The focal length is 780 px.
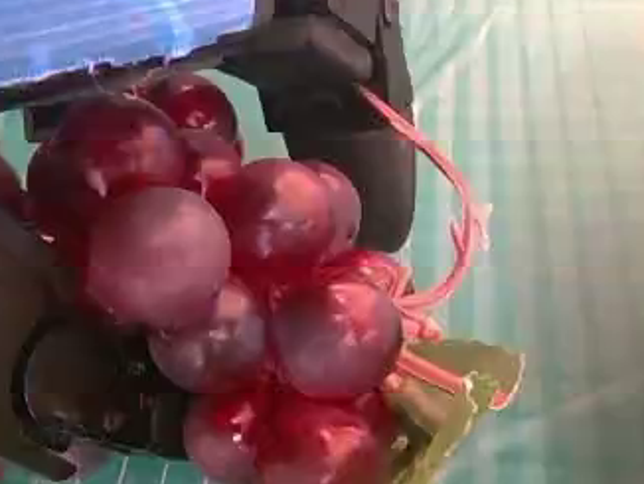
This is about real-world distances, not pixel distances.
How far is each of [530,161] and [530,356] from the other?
69 millimetres

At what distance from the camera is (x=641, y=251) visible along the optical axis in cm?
20.7

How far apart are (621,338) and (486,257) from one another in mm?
38

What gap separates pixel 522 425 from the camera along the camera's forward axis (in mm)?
176

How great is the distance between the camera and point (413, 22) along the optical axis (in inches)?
11.40

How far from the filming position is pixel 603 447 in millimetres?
172

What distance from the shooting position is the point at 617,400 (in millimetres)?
179

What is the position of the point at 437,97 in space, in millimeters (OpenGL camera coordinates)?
(38, 48, -258)

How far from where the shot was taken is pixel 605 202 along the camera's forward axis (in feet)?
0.72

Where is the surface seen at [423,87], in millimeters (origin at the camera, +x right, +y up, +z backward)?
(34, 52, -262)

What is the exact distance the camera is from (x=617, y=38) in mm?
272

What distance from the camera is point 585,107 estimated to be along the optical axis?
249 millimetres

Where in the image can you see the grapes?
[236,303]
